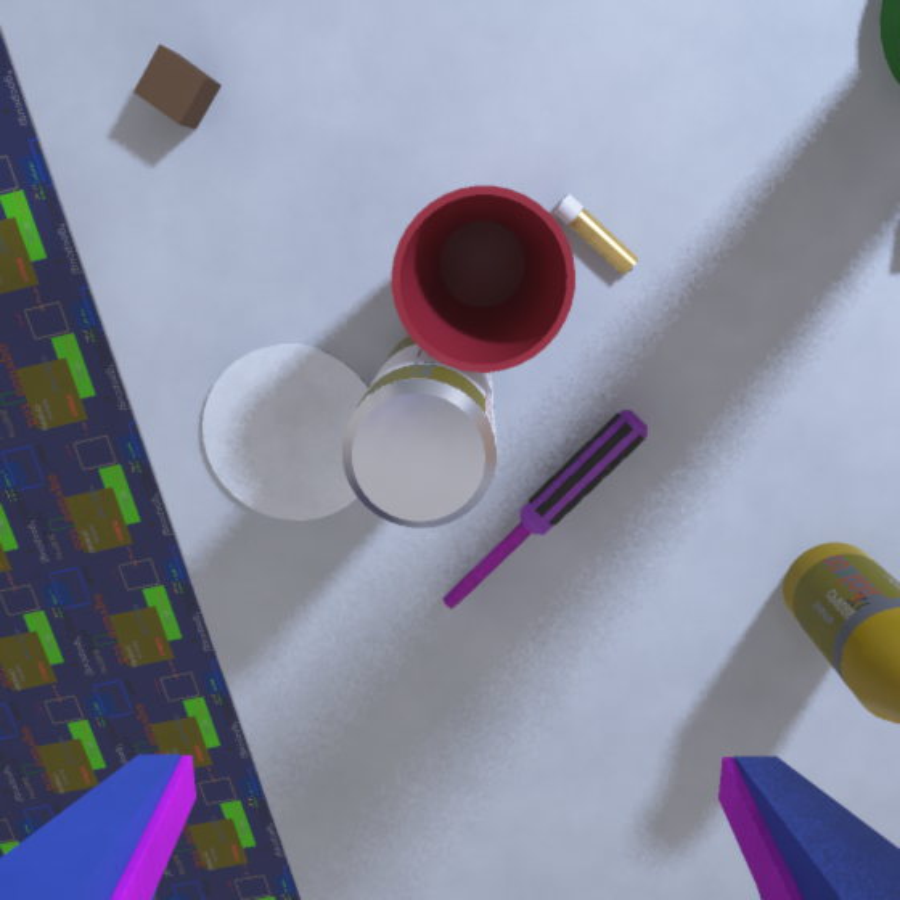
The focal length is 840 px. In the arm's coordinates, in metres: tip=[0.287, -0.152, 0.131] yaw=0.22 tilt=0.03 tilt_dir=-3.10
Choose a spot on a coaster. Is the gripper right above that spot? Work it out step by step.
Coaster: pixel (283, 429)
Going straight down, the gripper lands at: (468, 494)
Error right in the image ≈ -0.093 m
Error up in the image ≈ -0.012 m, ignoring height (the point only appears above the landing spot because of the viewpoint)
Image right, in the arm's axes = (cos(yaw), sin(yaw)) = (cos(0.22), sin(0.22)) = (0.976, 0.218)
Image up, in the arm's axes = (-sin(yaw), cos(yaw)) = (-0.218, 0.976)
Move = error right × image right + error up × image up = -0.093 × (0.976, 0.218) + (-0.012) × (-0.218, 0.976) = (-0.088, -0.032) m
Target = tip + move = (0.287, -0.152) + (-0.088, -0.032) = (0.199, -0.184) m
Distance to move = √((-0.088)² + (-0.032)²) = 0.094 m
Lined up (within 0.02 m)? 0.094 ≥ 0.02, so no
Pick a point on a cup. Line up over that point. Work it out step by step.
Cup: pixel (482, 278)
Going straight down, the gripper lands at: (468, 494)
Error right in the image ≈ 0.006 m
Error up in the image ≈ 0.061 m
Image right, in the arm's axes = (cos(yaw), sin(yaw)) = (cos(0.22), sin(0.22)) = (0.976, 0.218)
Image up, in the arm's axes = (-sin(yaw), cos(yaw)) = (-0.218, 0.976)
Move = error right × image right + error up × image up = 0.006 × (0.976, 0.218) + 0.061 × (-0.218, 0.976) = (-0.007, 0.061) m
Target = tip + move = (0.287, -0.152) + (-0.007, 0.061) = (0.280, -0.091) m
Distance to move = √((-0.007)² + 0.061²) = 0.061 m
Lined up before the move (within 0.02 m)? 0.061 ≥ 0.02, so no
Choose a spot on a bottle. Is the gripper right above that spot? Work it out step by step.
Bottle: pixel (850, 621)
Going straight down, the gripper lands at: (468, 494)
Error right in the image ≈ 0.166 m
Error up in the image ≈ -0.080 m
Image right, in the arm's axes = (cos(yaw), sin(yaw)) = (cos(0.22), sin(0.22)) = (0.976, 0.218)
Image up, in the arm's axes = (-sin(yaw), cos(yaw)) = (-0.218, 0.976)
Move = error right × image right + error up × image up = 0.166 × (0.976, 0.218) + (-0.080) × (-0.218, 0.976) = (0.179, -0.042) m
Target = tip + move = (0.287, -0.152) + (0.179, -0.042) = (0.466, -0.194) m
Distance to move = √(0.179² + (-0.042)²) = 0.184 m
Lined up (within 0.02 m)? 0.184 ≥ 0.02, so no
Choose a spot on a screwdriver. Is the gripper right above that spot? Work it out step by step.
Screwdriver: pixel (561, 494)
Going straight down, the gripper lands at: (468, 494)
Error right in the image ≈ 0.043 m
Error up in the image ≈ -0.039 m
Image right, in the arm's axes = (cos(yaw), sin(yaw)) = (cos(0.22), sin(0.22)) = (0.976, 0.218)
Image up, in the arm's axes = (-sin(yaw), cos(yaw)) = (-0.218, 0.976)
Move = error right × image right + error up × image up = 0.043 × (0.976, 0.218) + (-0.039) × (-0.218, 0.976) = (0.050, -0.029) m
Target = tip + move = (0.287, -0.152) + (0.050, -0.029) = (0.337, -0.181) m
Distance to move = √(0.050² + (-0.029)²) = 0.058 m
Lined up (within 0.02 m)? 0.058 ≥ 0.02, so no
